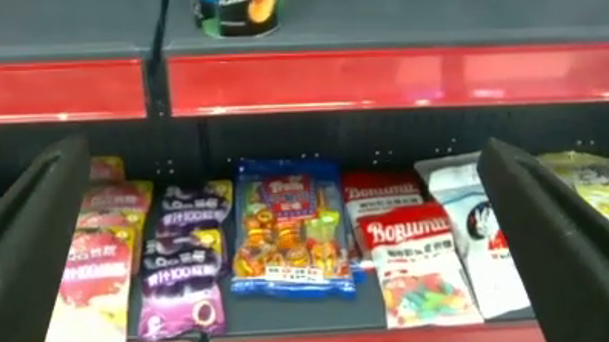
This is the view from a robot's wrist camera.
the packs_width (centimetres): 14.8
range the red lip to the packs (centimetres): 39.3
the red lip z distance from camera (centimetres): 33.8
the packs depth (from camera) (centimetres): 70.8
